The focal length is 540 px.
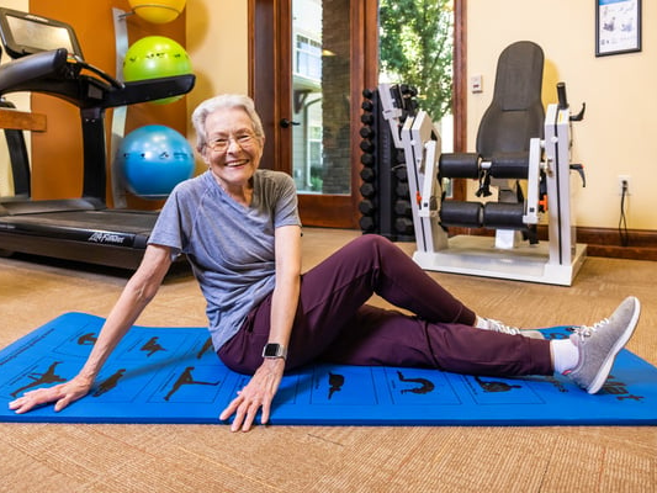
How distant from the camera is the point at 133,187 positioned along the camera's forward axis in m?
4.34

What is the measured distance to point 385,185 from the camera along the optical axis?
151 inches

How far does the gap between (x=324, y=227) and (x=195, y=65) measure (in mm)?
2135

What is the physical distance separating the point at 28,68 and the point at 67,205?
1.09 metres

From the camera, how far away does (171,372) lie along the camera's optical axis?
1.41m

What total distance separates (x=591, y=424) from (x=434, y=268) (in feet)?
6.11

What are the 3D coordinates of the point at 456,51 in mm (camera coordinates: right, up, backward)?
(951, 1451, -4031)

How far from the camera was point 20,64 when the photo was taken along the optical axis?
9.06 feet

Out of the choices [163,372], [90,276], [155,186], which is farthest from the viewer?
[155,186]

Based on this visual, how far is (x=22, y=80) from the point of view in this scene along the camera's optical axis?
280 cm

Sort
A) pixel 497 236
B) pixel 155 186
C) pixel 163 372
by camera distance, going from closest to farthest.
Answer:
pixel 163 372
pixel 497 236
pixel 155 186

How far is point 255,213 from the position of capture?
1.31 metres

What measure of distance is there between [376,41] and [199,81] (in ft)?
6.23

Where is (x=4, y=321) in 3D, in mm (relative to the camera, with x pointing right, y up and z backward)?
(-1187, -273, -1955)

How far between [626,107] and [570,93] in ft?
1.17

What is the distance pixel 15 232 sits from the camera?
2951 mm

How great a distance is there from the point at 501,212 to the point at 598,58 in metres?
1.59

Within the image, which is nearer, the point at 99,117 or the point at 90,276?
the point at 90,276

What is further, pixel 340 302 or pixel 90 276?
pixel 90 276

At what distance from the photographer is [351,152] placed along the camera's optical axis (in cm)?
484

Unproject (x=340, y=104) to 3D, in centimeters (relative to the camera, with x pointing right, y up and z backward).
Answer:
(11, 128, -487)

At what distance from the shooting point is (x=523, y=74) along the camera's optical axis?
3274mm

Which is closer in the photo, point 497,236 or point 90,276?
point 90,276
